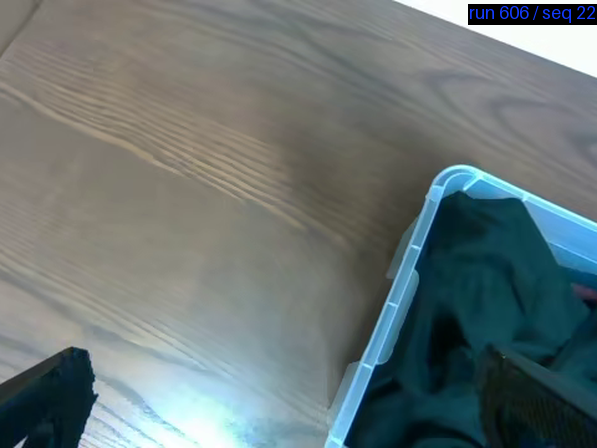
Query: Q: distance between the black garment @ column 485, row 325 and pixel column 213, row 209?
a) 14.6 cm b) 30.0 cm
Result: b
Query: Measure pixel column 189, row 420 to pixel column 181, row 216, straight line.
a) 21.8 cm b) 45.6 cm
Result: a
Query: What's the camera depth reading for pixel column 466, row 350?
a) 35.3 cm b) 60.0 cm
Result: a
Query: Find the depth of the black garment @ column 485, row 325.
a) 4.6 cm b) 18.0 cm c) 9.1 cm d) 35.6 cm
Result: d
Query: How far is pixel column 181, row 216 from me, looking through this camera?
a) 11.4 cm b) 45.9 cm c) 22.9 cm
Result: b
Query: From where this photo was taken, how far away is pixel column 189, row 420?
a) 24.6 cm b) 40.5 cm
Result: b
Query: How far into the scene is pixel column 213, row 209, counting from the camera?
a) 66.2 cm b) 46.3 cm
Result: b
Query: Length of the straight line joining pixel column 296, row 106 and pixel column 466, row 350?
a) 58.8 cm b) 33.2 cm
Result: b
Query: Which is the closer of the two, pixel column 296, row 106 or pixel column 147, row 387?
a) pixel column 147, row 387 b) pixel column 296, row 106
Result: a
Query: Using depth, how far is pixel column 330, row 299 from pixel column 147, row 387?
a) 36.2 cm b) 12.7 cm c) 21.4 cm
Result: c
